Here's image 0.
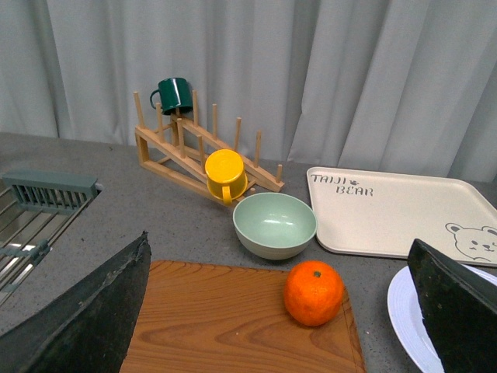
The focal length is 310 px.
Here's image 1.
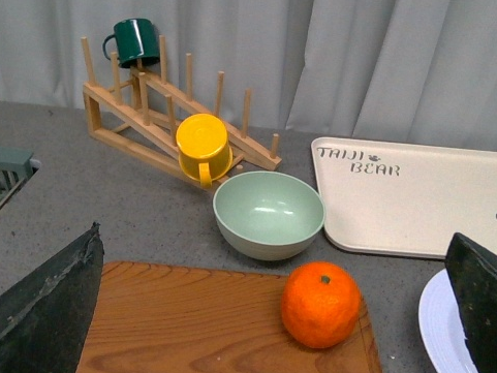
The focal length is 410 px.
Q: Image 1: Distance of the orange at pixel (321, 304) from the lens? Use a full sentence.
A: The orange at pixel (321, 304) lies at roughly 14.5 in from the camera.
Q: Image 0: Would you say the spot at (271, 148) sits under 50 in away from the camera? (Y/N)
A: Y
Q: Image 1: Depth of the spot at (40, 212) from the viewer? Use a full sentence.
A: The spot at (40, 212) appears at a camera distance of 21.3 in.
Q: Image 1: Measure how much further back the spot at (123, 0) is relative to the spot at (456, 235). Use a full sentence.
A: Seen from the camera, the spot at (123, 0) lies further off than the spot at (456, 235) by about 22.8 in.
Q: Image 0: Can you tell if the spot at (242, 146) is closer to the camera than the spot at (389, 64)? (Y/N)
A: N
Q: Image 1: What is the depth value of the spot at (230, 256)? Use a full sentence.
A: The scene depth at the spot at (230, 256) is 19.9 in.
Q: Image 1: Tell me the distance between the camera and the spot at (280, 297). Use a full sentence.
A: Seen from the camera, the spot at (280, 297) lies at a depth of 17.6 in.
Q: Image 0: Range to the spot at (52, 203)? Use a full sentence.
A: The spot at (52, 203) is at a depth of 26.4 in.
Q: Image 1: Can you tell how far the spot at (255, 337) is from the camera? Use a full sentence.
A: In camera coordinates, the spot at (255, 337) has a depth of 16.0 in.
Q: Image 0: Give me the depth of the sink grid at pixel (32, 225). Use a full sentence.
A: The image puts the sink grid at pixel (32, 225) at a depth of 24.5 in.
